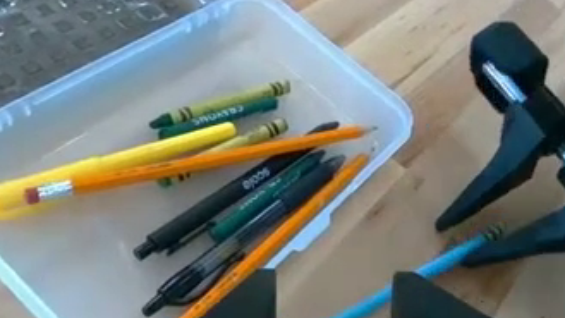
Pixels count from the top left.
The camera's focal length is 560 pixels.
What side-to-side motion aligns the claw with the thin blue pencil near column 447, row 260? Report lengths in millimeters. Roughly is fine.
Answer:
right by 76
The thin blue pencil near column 447, row 260: how far in front of the fingers, along the direction the hand points? Report lengths in millimeters. Roughly is fine. Leave out the unit.
Answer:
186
Along the gripper's pointing direction, would the orange pencil near column 294, row 224 lie beyond a 300 mm advance?
Answer:
no
What's the fingertip-to-target distance if the target is the green crayon near column 260, row 105? Report lengths in millimeters. Roughly is fine. Leave out the unit.
Answer:
239
